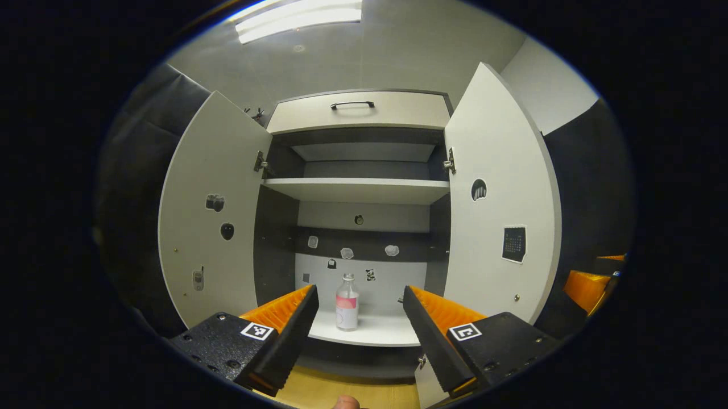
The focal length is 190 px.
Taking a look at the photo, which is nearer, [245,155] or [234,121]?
[234,121]

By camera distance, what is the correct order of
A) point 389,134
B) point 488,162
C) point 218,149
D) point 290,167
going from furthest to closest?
point 290,167
point 389,134
point 218,149
point 488,162

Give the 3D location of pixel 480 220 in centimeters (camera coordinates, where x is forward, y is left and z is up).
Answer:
(21.6, -16.2, -2.1)

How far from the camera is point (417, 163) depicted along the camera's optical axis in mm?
636

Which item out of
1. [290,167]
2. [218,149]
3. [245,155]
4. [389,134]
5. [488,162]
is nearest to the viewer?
[488,162]

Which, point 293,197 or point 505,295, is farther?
point 293,197

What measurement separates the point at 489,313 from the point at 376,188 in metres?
0.372

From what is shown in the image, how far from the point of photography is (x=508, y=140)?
0.456ft

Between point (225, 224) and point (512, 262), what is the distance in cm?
47.1

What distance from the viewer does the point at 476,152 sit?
8.80 inches

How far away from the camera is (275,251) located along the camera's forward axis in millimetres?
504

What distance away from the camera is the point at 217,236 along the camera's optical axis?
0.272 metres

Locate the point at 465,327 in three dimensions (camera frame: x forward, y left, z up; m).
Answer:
(0.061, -0.051, -0.069)

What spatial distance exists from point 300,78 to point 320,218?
128.0 cm

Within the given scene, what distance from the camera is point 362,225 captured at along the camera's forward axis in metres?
0.626

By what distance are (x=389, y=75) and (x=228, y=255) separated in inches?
56.03

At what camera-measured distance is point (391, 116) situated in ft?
1.250

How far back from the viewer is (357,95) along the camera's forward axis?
0.408 m

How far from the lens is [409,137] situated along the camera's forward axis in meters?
0.429

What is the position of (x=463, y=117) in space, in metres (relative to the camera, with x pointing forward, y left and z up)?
(0.246, -0.172, 0.176)

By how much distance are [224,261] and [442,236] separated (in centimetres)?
51.7

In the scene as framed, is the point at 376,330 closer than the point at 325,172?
Yes
